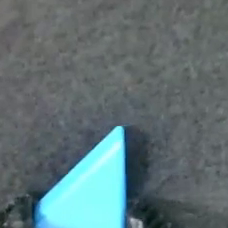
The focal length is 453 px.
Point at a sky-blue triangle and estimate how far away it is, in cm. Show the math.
Pixel: (93, 213)
Opposite edges: (35, 211), (126, 209)
Size in the image = √((126 - 35)² + (211 - 209)²) = 91 px
Actual size ≈ 2.4 cm
Depth = focal length × actual size / size in the image = 453 × 2.4 / 91 = 11.9 cm
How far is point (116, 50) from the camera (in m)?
0.102
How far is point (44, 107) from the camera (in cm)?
11.1
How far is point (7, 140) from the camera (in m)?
0.116
